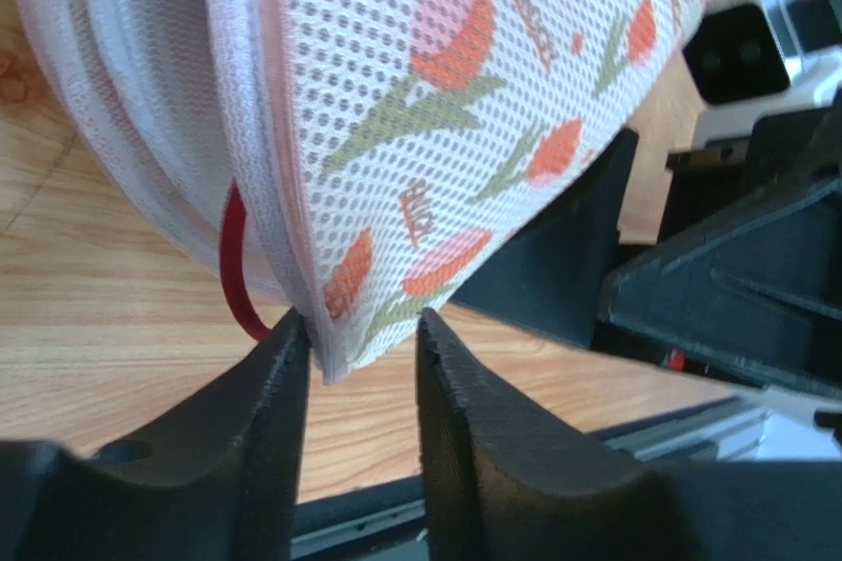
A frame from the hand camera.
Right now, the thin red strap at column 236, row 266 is 3.0 cm from the gripper tips.
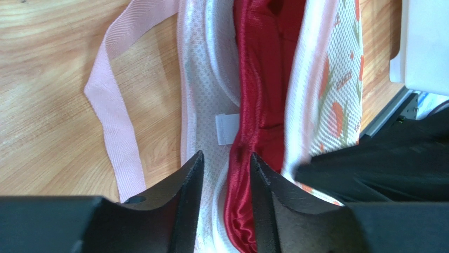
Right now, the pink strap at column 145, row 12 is 10.3 cm from the gripper tips.
